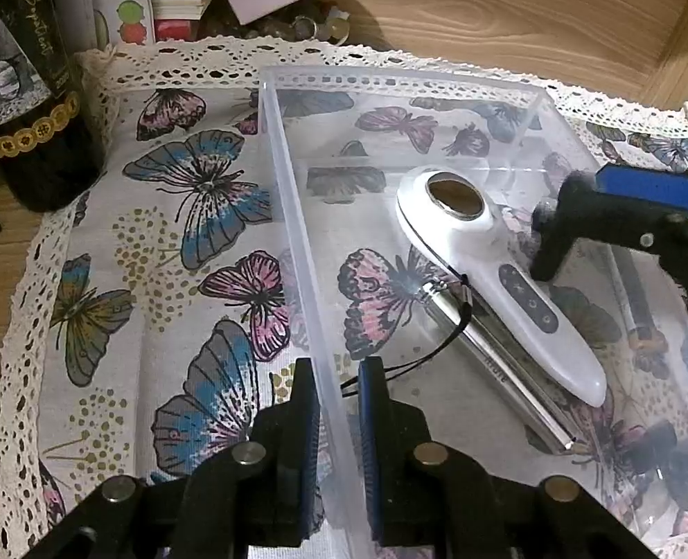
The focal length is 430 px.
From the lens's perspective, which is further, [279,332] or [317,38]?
[317,38]

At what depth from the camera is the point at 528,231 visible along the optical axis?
246 millimetres

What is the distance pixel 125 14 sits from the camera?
0.194m

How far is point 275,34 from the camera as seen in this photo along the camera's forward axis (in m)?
0.252

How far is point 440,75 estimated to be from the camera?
19.2 centimetres

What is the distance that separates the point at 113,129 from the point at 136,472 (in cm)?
21.4

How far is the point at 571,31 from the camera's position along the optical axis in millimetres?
352

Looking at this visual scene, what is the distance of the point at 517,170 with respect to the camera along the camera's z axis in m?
0.245

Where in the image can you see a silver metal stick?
[506, 370]

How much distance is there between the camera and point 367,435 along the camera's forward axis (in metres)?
0.090

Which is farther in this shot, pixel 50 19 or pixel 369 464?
pixel 50 19

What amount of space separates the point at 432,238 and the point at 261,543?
157mm

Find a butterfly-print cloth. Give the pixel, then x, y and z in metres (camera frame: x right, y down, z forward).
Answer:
(174,246), at (-0.086, -0.016, 0.203)

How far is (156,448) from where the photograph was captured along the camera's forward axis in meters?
0.150

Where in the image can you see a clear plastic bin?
(294, 203)

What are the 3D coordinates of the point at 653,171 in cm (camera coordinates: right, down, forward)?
(13.3, -4.5, 14.3)

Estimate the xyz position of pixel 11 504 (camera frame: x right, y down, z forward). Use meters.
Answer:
(-0.142, 0.099, 0.122)

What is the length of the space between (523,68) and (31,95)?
442 mm

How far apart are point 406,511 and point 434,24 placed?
398 millimetres

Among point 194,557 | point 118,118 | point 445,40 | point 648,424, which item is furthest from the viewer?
point 445,40
